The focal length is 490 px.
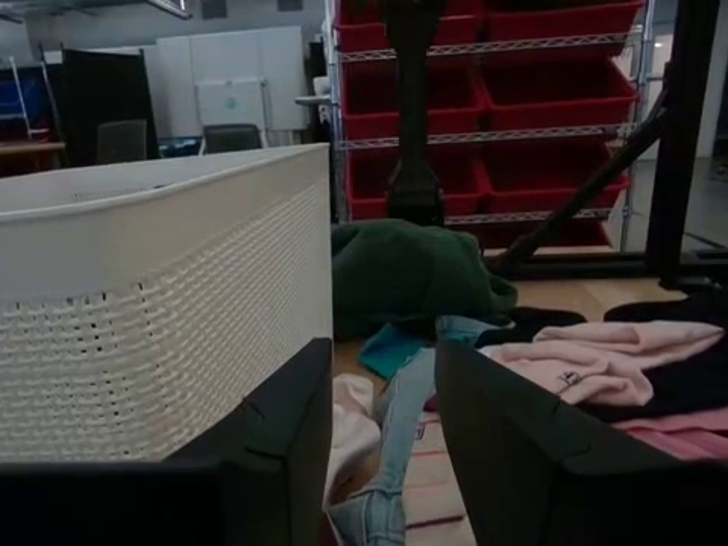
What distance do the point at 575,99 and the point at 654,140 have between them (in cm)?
170.6

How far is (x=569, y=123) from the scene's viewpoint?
207.3 cm

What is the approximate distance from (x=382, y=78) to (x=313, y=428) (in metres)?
2.15

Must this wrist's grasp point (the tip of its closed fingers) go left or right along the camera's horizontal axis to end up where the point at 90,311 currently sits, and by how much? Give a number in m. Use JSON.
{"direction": "left", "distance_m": 0.084}

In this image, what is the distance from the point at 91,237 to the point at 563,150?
2329mm

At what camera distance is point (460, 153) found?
221.5cm

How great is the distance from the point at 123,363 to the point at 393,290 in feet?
1.34

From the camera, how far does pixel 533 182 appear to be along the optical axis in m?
2.23

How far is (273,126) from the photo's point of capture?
4.87 metres

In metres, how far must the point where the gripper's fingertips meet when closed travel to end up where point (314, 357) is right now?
0.02

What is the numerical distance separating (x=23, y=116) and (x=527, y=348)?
489.7 centimetres

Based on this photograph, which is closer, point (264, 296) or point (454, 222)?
point (264, 296)

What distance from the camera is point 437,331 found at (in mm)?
534

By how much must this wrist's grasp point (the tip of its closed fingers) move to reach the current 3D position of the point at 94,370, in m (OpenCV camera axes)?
(-0.087, 0.009, 0.034)

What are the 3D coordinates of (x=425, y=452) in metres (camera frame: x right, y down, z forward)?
(0.031, 0.091, 0.249)

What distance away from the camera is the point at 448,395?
3.88 inches

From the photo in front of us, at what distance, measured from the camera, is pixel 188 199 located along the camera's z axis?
0.16 meters

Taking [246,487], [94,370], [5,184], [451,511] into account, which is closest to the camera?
[246,487]

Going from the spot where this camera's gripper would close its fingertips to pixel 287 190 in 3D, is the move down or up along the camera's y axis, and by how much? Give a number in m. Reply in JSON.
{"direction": "up", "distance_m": 0.069}

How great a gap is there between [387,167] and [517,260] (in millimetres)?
1507

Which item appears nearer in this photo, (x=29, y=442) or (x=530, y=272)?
(x=29, y=442)

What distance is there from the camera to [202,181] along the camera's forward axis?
170 millimetres

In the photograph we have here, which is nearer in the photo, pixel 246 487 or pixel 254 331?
pixel 246 487

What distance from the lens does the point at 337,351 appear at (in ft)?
1.76

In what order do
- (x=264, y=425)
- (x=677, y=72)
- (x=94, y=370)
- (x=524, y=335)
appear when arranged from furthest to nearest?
1. (x=677, y=72)
2. (x=524, y=335)
3. (x=94, y=370)
4. (x=264, y=425)

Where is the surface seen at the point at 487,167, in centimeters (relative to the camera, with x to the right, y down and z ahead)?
(55.6, -47.6, 224.7)

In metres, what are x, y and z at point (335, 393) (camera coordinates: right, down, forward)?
(-0.024, 0.099, 0.403)
